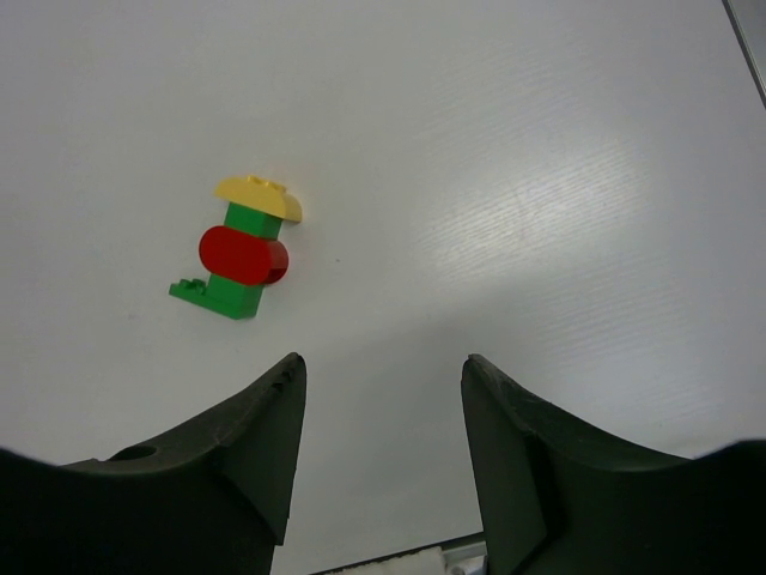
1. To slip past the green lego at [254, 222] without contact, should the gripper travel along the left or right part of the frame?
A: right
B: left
A: right
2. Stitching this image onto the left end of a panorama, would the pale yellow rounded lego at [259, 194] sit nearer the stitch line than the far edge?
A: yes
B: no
B: no
